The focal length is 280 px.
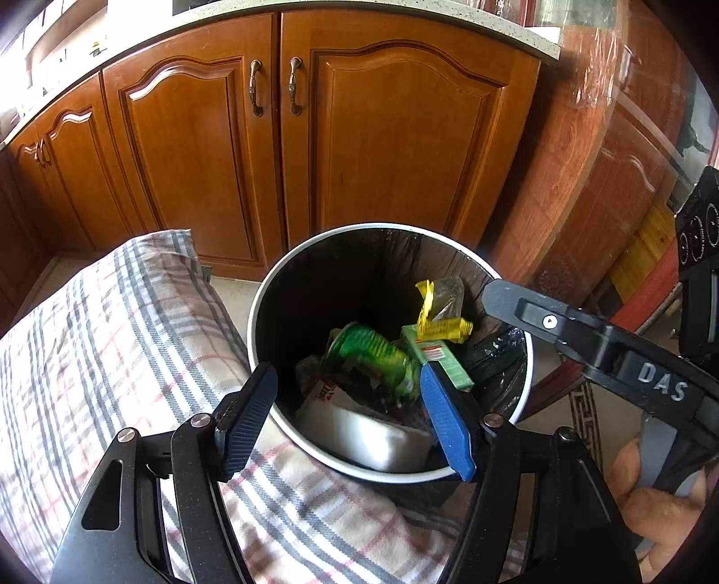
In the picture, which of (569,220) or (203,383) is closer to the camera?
(203,383)

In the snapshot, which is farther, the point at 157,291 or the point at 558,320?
the point at 157,291

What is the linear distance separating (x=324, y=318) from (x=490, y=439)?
21.9 centimetres

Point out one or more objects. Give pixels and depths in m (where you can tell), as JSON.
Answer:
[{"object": "white foam block", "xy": [369, 438]}, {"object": "yellow wrapper", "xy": [438, 317], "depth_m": 0.220}, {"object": "bin", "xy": [259, 315], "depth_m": 0.178}]

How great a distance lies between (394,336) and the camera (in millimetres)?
317

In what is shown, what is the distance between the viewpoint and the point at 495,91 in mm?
330

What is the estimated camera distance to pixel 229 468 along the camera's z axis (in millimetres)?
63

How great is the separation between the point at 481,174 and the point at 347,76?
0.308m

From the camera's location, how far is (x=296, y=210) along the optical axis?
58.7 cm

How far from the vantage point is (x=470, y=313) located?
0.789 ft

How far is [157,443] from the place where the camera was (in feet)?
0.200

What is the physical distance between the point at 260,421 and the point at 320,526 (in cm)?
8.1

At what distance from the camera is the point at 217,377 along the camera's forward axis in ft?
0.513

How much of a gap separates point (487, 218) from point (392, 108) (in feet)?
1.012

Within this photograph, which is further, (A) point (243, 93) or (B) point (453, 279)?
(A) point (243, 93)

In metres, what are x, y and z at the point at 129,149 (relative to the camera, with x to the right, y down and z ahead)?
(-0.532, -0.358, 0.451)

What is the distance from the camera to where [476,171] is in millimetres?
462

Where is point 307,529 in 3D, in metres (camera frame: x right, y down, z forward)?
(-0.021, 0.126, 0.109)
